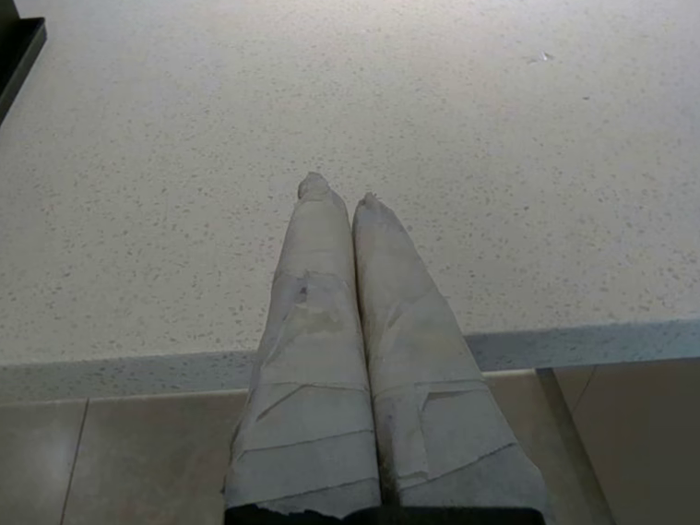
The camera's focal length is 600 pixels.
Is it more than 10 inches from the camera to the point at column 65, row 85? yes
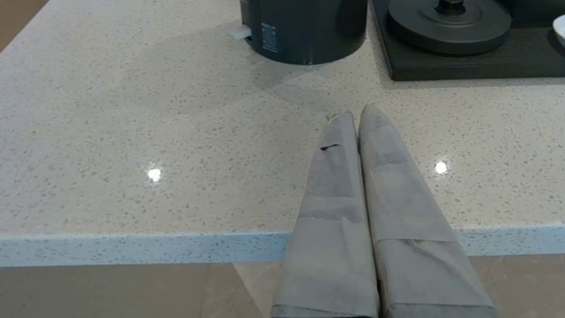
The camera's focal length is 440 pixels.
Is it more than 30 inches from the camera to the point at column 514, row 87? no
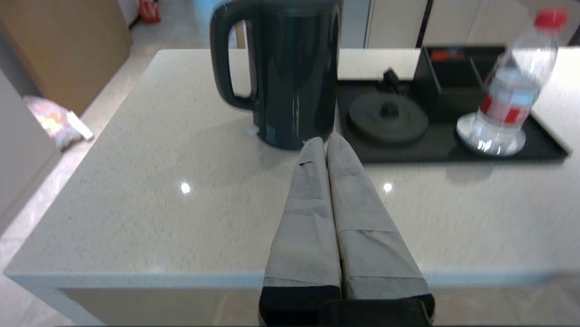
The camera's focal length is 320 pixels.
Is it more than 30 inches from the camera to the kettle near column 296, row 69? no
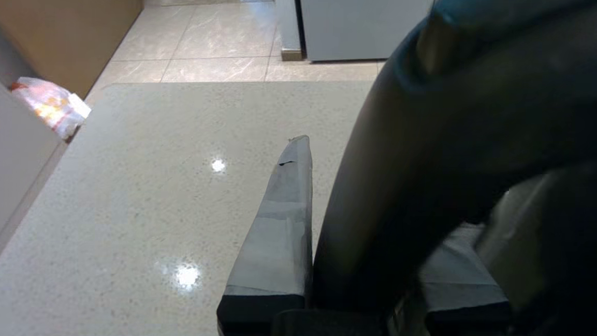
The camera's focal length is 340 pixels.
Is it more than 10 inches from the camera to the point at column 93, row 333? yes
